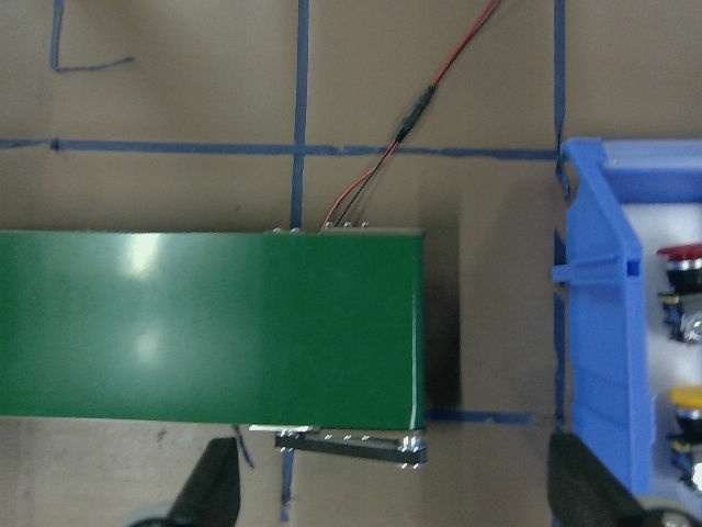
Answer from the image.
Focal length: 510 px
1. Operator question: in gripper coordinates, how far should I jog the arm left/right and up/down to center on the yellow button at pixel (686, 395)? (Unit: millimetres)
It's 250 mm to the right and 73 mm down in the gripper's frame.
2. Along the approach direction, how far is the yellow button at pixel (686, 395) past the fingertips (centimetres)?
23.5 cm.
